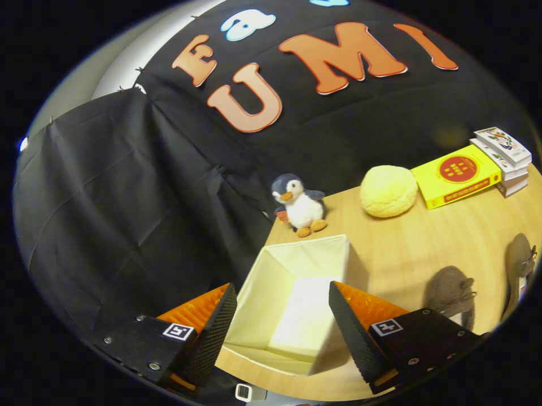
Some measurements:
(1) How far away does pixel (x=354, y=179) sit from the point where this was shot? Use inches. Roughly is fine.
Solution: 28 in
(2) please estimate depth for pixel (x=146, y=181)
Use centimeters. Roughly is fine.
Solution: 71 cm
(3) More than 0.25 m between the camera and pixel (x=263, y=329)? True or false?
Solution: True
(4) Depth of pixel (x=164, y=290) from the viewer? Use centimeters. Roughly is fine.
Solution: 59 cm
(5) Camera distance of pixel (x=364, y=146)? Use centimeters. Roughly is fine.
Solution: 61 cm
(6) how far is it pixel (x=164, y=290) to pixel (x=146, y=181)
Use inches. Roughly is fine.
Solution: 22 in
